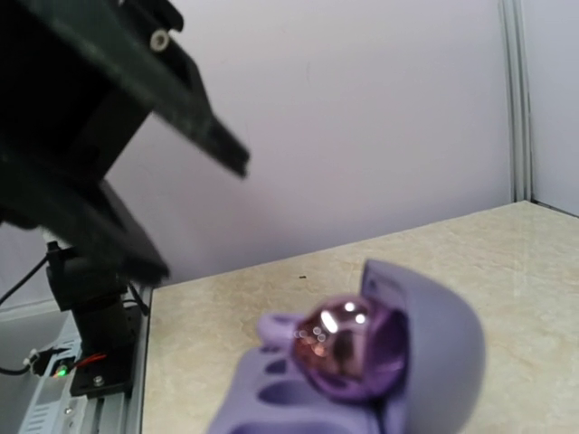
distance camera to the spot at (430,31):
76.8cm
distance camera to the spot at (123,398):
44.7cm
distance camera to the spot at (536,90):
80.0cm
